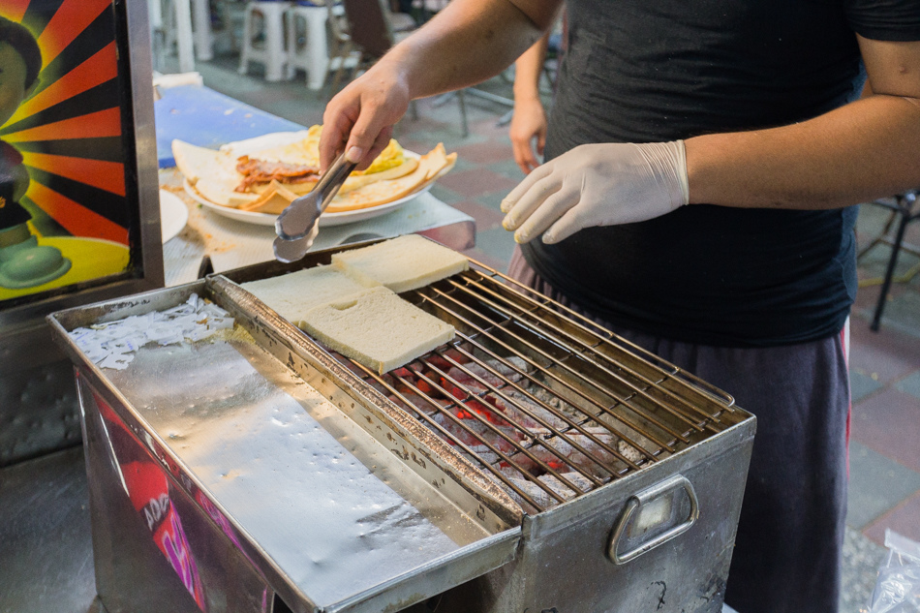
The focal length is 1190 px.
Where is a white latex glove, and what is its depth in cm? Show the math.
Pixel: (598, 189)
Edge pixels: (504, 212), (686, 166)
Span in pixels = sqrt((686 - 504)**2 + (212 - 166)**2) = 188 px
True span ~ 17.0 cm
Depth = focal length * true span / span in pixels = 1190 * 17.0 / 188 = 107.6 cm
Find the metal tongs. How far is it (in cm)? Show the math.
Pixel: (308, 213)
Edge pixels: (277, 259), (344, 153)
Span in pixels = sqrt((344 - 277)**2 + (259 - 153)**2) = 125 px
True span ~ 12.2 cm
Depth = focal length * true span / span in pixels = 1190 * 12.2 / 125 = 116.1 cm
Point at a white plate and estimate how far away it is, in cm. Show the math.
Pixel: (323, 218)
Edge pixels: (186, 193), (426, 191)
Span in pixels = sqrt((426 - 186)**2 + (193 - 191)**2) = 240 px
True span ~ 28.7 cm
Depth = focal length * true span / span in pixels = 1190 * 28.7 / 240 = 142.3 cm
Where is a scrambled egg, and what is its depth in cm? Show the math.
Pixel: (312, 153)
Edge pixels: (250, 155), (405, 157)
Span in pixels = sqrt((405 - 250)**2 + (157 - 155)**2) = 155 px
True span ~ 20.7 cm
Depth = focal length * true span / span in pixels = 1190 * 20.7 / 155 = 158.9 cm
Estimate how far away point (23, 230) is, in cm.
109.7
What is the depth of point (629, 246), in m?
1.200
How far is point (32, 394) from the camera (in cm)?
115.9
